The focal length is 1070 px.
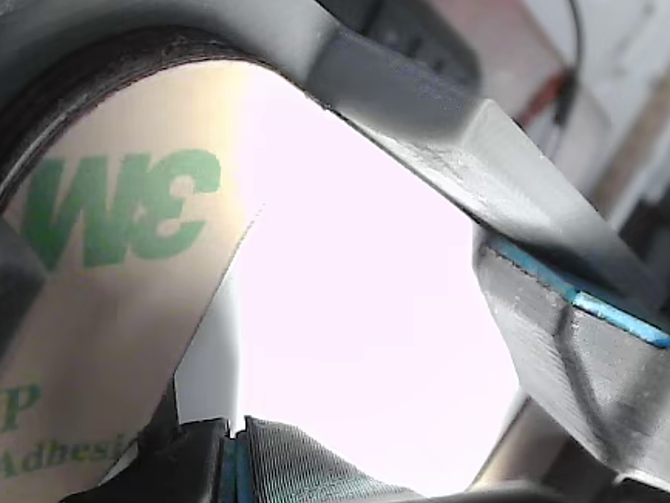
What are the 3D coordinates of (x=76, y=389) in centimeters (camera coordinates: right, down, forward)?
(-2.7, 1.4, 10.8)

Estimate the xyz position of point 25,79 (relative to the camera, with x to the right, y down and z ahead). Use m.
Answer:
(-0.028, -0.016, 0.093)

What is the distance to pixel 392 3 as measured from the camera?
26.49 inches

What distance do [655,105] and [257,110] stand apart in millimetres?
1772

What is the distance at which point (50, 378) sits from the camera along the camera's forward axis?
4.10 inches

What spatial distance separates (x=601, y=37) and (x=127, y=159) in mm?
1731

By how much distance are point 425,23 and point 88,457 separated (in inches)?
24.75

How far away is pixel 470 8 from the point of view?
2.445 feet

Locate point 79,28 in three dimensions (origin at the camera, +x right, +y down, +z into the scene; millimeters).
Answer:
(-24, -21, 95)

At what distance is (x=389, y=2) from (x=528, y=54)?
0.713 feet

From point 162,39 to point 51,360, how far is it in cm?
3.4

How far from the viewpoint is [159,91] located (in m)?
0.096

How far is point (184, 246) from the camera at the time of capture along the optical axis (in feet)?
0.360

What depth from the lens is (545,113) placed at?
0.919 m

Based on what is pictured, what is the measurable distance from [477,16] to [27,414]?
0.694m

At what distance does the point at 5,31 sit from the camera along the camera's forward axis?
0.088 meters

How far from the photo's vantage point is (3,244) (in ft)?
0.245

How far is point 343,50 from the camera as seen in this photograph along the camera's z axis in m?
0.119
